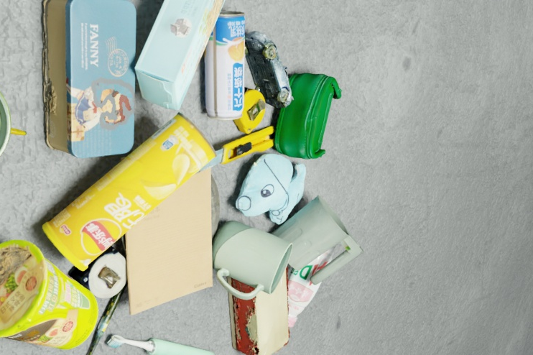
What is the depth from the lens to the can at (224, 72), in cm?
87.4
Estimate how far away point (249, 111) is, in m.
0.939
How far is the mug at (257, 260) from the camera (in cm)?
97.8
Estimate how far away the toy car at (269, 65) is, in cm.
93.8
